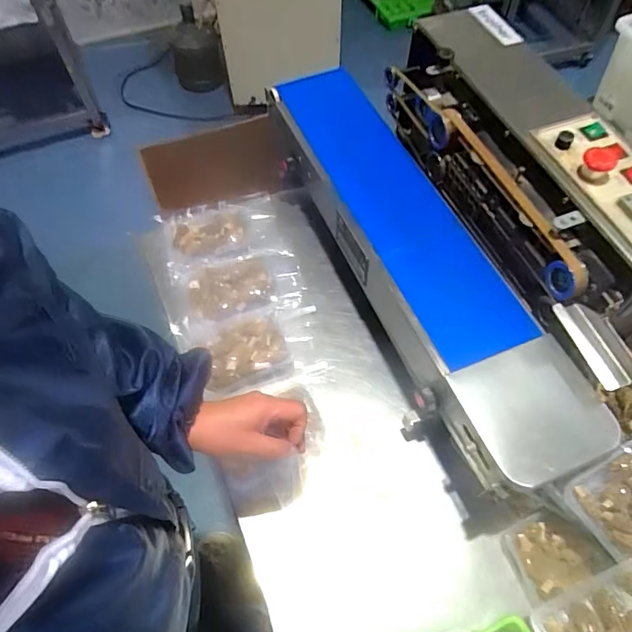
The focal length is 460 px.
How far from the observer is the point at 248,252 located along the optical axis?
837mm

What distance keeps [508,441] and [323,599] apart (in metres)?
0.319

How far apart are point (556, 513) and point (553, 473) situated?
0.156 meters

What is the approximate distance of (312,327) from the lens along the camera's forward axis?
2.632 ft

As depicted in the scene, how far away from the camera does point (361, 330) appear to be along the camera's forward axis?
785 millimetres

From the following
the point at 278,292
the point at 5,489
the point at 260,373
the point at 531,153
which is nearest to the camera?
the point at 5,489

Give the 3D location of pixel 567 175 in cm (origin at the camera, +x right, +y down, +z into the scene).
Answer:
(32.4, -17.6, 61.5)

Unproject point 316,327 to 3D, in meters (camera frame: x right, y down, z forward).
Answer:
(0.001, 0.023, 0.800)

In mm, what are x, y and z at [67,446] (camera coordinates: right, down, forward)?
(-111, 59, 201)

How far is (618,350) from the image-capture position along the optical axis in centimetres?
54.4

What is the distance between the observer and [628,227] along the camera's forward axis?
0.548m

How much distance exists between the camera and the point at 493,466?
51.1 cm

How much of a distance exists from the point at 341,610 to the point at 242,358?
386mm

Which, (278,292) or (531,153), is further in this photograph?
(278,292)

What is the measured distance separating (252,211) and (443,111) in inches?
14.44

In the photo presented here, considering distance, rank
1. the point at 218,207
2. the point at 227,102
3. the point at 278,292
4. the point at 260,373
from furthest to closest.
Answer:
the point at 227,102
the point at 218,207
the point at 278,292
the point at 260,373

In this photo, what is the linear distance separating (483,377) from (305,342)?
307 millimetres

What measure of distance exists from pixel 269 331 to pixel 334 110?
460mm

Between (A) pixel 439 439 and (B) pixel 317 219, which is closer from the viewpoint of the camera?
(A) pixel 439 439

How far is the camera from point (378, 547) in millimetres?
611

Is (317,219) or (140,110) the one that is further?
(140,110)

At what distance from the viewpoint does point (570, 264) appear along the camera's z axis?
0.572 metres

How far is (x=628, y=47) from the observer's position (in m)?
1.004
